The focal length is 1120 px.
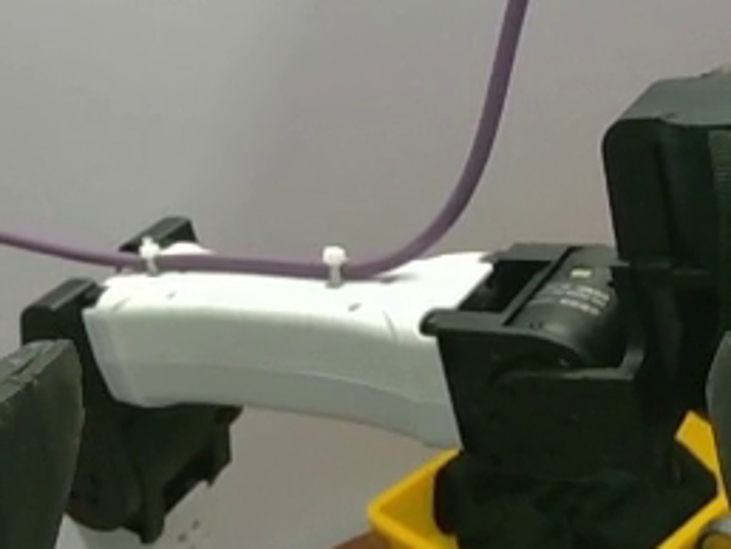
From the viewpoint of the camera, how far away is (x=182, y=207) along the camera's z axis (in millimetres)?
913

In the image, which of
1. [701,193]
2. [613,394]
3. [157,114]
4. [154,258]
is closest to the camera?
[701,193]

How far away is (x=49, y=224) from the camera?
34.55 inches

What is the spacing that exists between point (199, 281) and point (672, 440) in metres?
0.210

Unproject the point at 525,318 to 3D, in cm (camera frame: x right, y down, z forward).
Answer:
(5.3, 1.4, 37.0)

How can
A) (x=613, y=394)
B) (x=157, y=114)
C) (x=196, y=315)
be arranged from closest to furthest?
(x=613, y=394) → (x=196, y=315) → (x=157, y=114)

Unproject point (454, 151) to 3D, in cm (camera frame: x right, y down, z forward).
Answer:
(8.0, -11.0, 98.7)

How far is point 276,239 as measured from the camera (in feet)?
3.119

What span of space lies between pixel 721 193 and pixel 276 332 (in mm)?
191

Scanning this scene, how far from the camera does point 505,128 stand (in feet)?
3.281

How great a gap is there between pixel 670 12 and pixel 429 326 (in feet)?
2.441

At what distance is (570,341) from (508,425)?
42mm

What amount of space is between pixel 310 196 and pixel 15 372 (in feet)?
2.700

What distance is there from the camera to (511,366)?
37.1 cm

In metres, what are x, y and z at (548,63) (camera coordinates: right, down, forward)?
(0.165, -0.191, 0.997)

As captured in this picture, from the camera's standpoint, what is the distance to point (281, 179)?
936 millimetres

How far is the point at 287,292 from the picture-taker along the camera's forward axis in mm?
442

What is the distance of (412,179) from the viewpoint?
0.980 m

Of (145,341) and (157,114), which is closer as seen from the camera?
(145,341)

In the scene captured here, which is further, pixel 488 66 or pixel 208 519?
pixel 488 66

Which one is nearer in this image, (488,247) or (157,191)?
(157,191)

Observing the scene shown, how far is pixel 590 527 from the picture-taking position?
86.7cm

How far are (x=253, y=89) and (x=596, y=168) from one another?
0.348m
